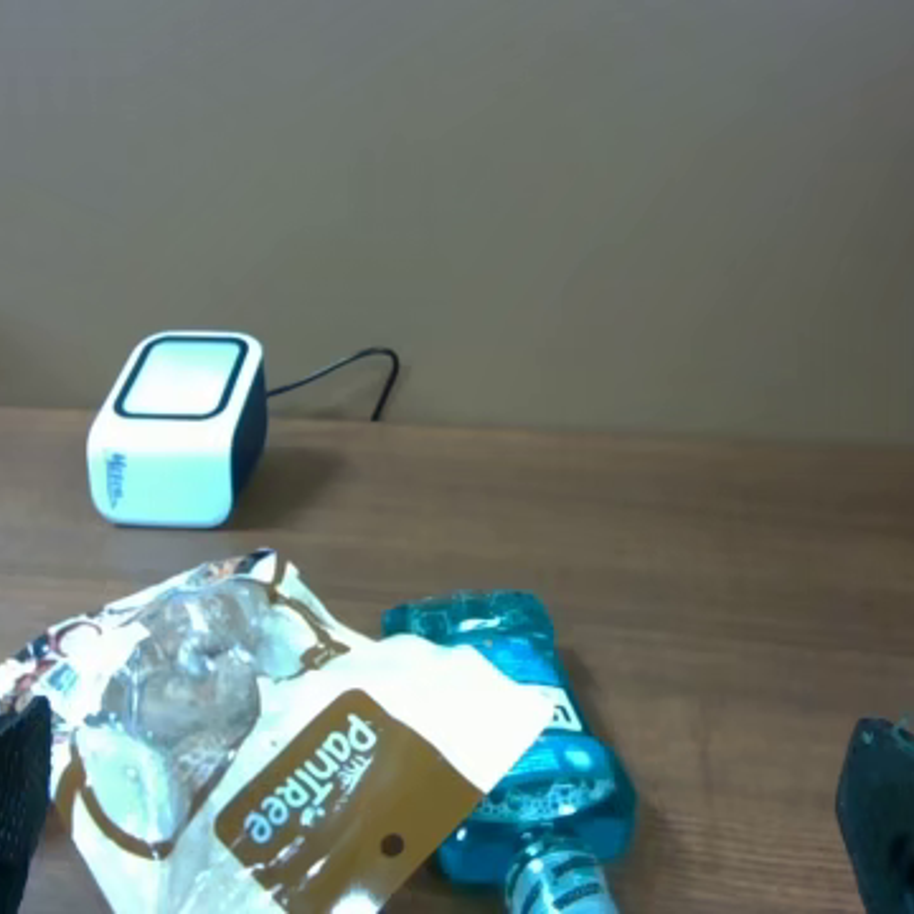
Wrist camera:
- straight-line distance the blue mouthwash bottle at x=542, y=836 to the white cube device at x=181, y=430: 0.32 m.
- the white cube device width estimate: 0.10 m.
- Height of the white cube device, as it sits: 0.09 m.
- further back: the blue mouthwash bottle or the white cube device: The white cube device.
